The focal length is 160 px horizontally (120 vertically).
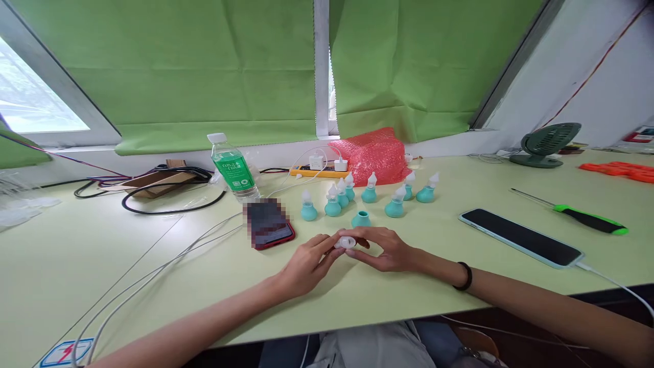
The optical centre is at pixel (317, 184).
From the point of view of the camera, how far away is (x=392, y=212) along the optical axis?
35.5 cm

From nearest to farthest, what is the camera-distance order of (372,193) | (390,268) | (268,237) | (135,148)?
1. (390,268)
2. (268,237)
3. (372,193)
4. (135,148)

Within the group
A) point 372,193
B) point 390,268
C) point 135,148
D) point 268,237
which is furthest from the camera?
point 135,148

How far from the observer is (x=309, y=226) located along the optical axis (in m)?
0.34

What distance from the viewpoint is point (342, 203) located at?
0.38 m

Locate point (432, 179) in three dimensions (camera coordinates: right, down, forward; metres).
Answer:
(0.266, -0.016, 0.377)

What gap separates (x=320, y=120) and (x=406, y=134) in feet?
1.09

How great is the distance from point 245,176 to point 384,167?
1.285ft

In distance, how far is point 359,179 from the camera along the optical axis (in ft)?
1.61

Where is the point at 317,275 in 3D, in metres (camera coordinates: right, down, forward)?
(-0.001, 0.150, 0.203)

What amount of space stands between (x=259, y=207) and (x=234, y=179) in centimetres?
12.7

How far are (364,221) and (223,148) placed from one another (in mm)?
357

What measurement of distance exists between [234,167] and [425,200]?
1.532 feet

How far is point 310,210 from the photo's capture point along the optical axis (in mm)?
358

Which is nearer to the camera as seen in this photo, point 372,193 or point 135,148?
point 372,193

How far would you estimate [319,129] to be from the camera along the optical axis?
0.65 metres

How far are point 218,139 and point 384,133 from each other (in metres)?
0.52

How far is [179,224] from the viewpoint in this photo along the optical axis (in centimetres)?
36.9

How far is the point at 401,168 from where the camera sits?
1.756ft

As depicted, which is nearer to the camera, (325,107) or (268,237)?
(268,237)

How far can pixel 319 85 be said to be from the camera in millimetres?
543

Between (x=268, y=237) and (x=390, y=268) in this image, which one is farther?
(x=268, y=237)

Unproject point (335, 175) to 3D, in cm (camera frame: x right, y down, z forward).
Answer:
(5.8, -4.4, 55.1)
